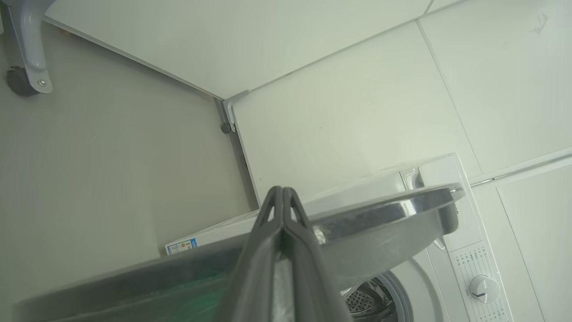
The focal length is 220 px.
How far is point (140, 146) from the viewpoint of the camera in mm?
692

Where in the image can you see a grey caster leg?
(27, 54)

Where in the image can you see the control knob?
(482, 286)

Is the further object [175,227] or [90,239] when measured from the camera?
[175,227]

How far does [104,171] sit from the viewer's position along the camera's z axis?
0.554 metres

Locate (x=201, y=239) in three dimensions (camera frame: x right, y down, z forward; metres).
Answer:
(-0.220, 0.213, 0.560)

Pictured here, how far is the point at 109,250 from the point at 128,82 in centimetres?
55.8

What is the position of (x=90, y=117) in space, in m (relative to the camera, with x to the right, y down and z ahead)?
(-0.533, -0.108, 0.572)

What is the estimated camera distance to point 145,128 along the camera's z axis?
73.7cm

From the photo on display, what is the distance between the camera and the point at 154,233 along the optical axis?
620mm

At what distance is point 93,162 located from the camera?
0.536m

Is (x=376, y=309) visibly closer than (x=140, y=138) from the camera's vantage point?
Yes

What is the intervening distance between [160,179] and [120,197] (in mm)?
155

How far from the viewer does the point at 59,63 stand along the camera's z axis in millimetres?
541

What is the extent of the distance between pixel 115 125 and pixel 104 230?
0.306 metres

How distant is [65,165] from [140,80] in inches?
17.87

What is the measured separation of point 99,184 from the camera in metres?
0.530

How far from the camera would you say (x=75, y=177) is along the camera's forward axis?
0.485 meters
